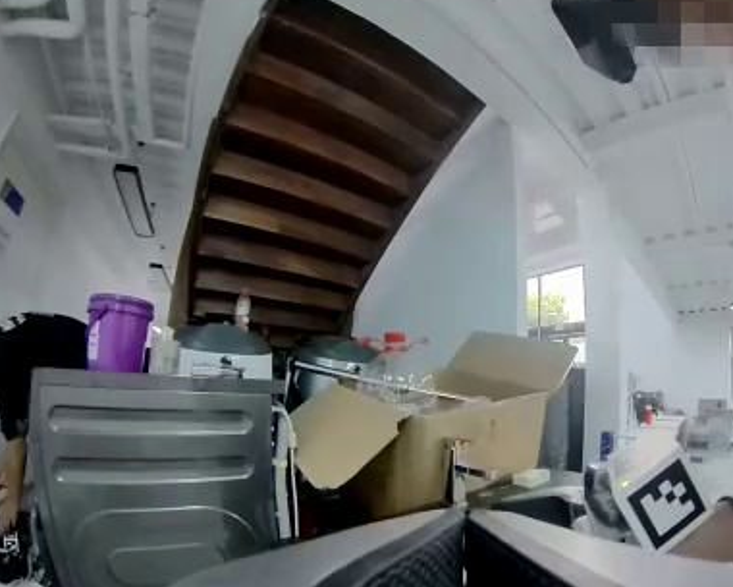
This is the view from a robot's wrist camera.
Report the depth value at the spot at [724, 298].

approx. 259.2 cm

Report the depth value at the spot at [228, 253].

approx. 204.2 cm

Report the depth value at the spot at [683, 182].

approx. 153.0 cm

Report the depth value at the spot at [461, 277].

approx. 159.8 cm

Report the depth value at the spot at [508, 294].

approx. 129.1 cm

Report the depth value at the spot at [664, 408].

approx. 346.9 cm

